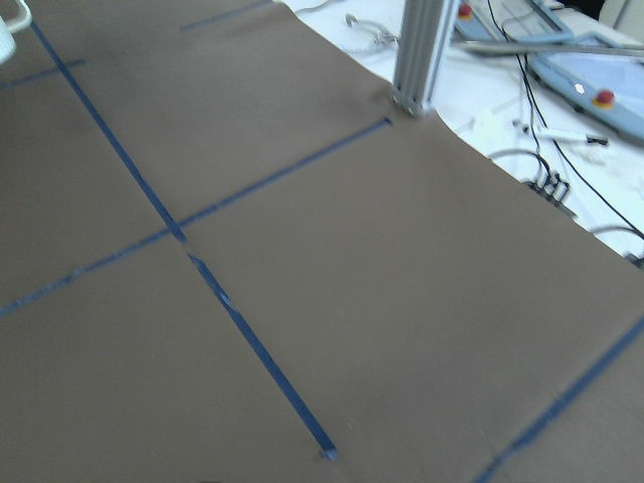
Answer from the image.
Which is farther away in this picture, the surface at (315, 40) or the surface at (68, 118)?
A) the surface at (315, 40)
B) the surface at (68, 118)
A
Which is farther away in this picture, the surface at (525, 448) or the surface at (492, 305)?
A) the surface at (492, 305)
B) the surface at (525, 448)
A
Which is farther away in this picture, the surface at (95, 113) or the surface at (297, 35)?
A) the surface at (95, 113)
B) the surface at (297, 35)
B
